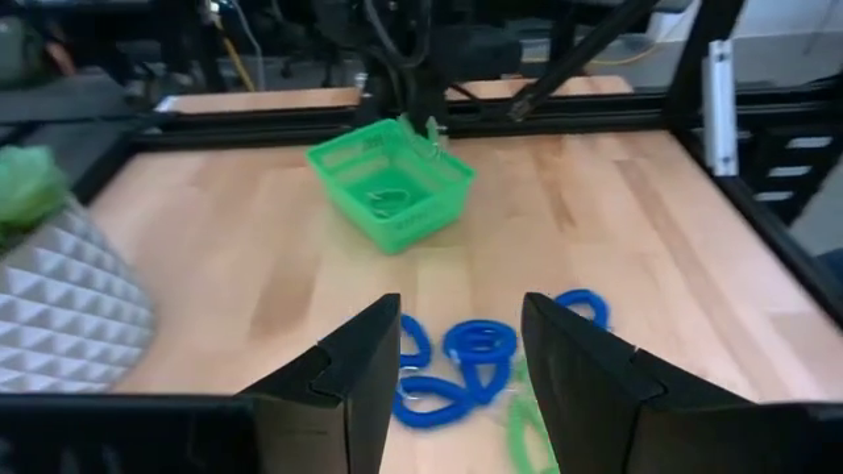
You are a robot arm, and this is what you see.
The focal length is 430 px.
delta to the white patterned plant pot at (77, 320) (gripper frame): left 0.245 meters, down 0.092 meters, forward 0.151 meters
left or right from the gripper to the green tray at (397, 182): left
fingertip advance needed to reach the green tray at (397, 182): 0.391 meters
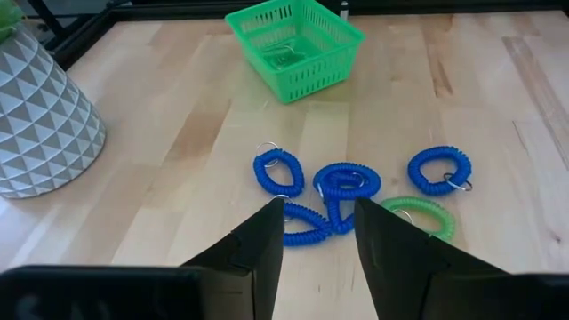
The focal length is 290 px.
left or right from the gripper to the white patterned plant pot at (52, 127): left
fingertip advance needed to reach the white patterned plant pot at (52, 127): 0.162 meters
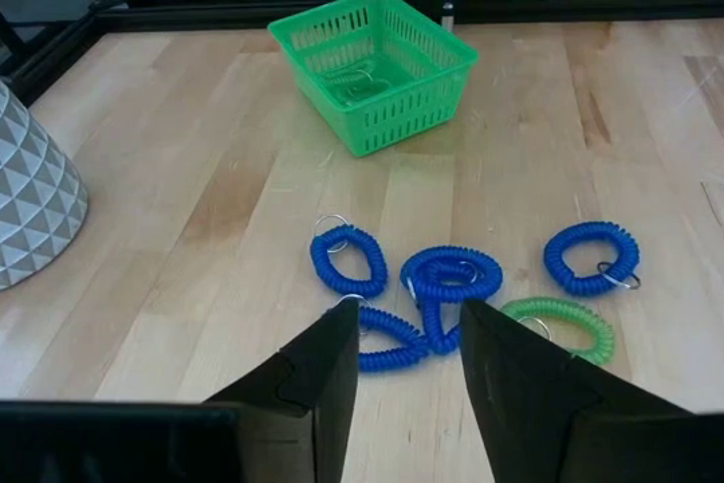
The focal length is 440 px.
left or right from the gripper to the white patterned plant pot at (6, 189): left
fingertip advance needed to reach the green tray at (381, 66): 0.343 meters
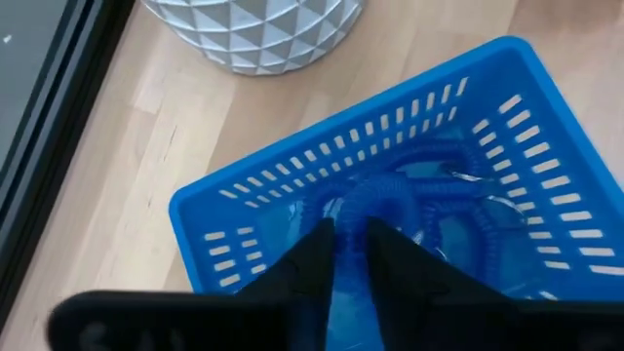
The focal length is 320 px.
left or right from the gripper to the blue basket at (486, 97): right
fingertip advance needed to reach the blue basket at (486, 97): 0.043 meters
